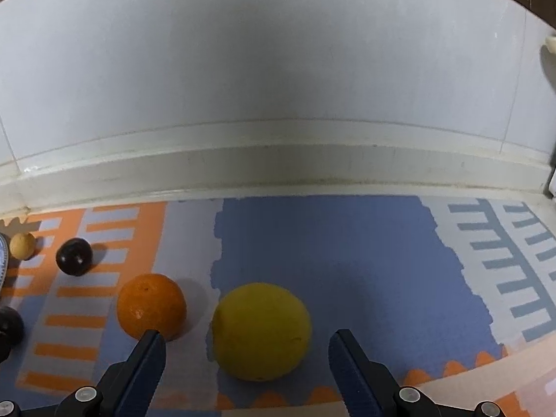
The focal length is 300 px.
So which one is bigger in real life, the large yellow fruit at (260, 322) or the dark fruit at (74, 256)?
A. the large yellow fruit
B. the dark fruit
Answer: A.
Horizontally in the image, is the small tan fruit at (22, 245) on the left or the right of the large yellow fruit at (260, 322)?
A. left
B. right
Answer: A.
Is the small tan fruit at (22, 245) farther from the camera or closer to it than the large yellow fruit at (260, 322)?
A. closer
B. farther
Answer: B.
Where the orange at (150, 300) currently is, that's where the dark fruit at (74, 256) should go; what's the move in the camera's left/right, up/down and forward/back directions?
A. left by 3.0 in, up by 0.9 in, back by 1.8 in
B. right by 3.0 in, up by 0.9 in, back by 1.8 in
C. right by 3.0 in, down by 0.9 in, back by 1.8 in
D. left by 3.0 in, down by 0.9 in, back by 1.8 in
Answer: C.
